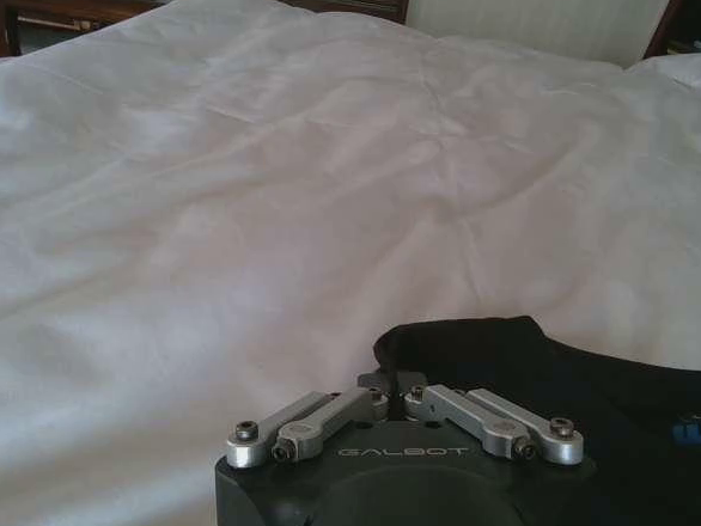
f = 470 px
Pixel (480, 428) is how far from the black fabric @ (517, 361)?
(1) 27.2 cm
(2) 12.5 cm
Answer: 2
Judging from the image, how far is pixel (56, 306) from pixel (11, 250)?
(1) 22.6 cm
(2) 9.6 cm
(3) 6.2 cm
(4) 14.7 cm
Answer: 3
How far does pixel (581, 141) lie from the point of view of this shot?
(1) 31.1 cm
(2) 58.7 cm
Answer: 2
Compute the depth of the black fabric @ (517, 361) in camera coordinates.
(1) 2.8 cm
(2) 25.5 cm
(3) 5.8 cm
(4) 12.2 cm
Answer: 2
